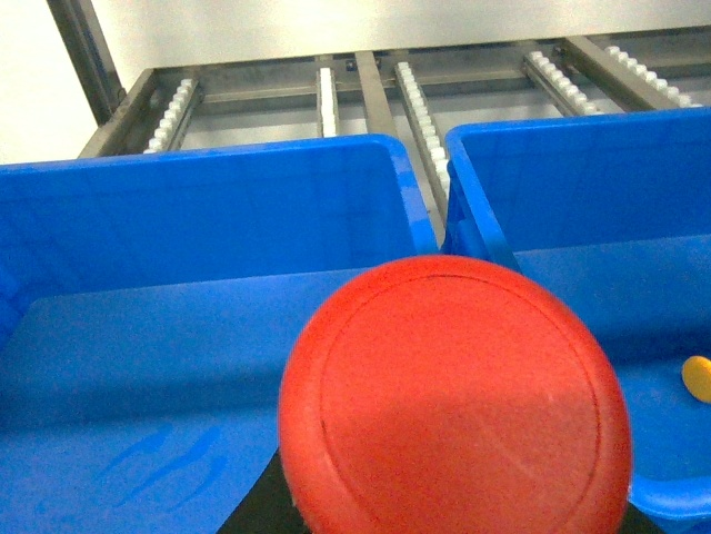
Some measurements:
Between the red button at pixel (454, 394) and the surface at (223, 267), the greater distance from the camera belongs to the surface at (223, 267).
From the lens, the surface at (536, 354) is about 71 millimetres away.
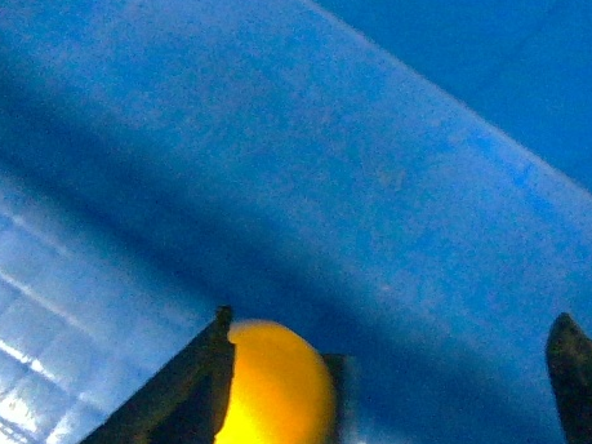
From the lens, the surface at (297, 279) is about 228 millimetres away.
